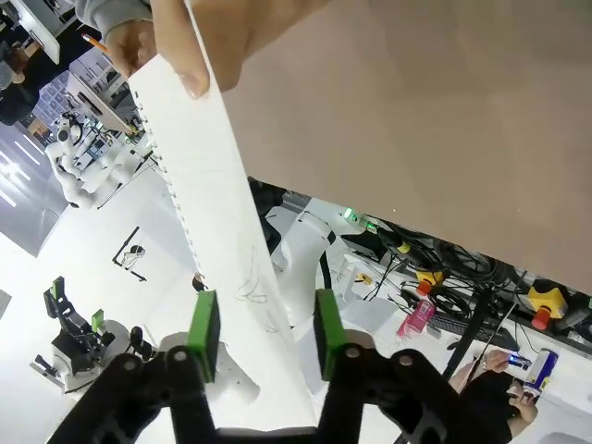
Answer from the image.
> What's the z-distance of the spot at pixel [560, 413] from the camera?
about 116.7 centimetres
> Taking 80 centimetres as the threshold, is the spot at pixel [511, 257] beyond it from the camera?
nope
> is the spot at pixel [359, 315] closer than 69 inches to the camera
yep
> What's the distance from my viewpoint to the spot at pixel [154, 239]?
about 276.4 centimetres
